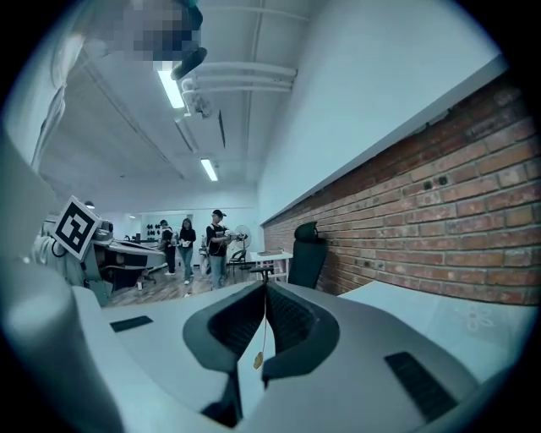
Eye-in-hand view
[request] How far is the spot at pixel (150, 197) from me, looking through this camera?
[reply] Roughly 12.3 ft
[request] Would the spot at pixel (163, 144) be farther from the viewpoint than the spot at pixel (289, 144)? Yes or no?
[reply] Yes
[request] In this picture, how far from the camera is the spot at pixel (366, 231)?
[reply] Roughly 2.1 ft
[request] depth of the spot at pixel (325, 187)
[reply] Roughly 3.3 ft
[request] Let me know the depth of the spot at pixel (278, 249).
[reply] Roughly 8.3 ft
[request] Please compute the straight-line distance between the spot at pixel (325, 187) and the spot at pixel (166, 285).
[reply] Roughly 11.3 ft
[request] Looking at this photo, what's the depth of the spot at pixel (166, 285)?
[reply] Roughly 7.2 ft
